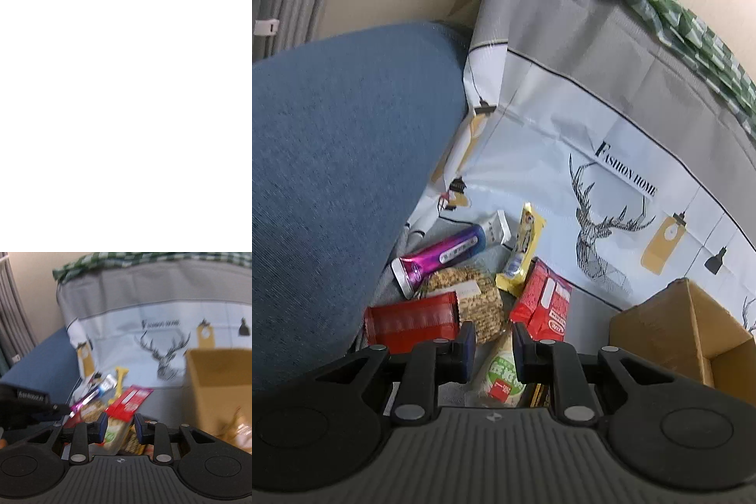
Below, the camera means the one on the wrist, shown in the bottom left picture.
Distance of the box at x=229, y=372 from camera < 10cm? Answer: No.
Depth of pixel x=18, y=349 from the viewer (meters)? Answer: 0.659m.
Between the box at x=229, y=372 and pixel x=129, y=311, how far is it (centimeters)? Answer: 35.7cm.
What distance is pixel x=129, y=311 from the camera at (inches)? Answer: 17.8in.
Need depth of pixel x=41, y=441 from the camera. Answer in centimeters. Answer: 7.0cm.
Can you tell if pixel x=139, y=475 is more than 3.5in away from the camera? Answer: No.
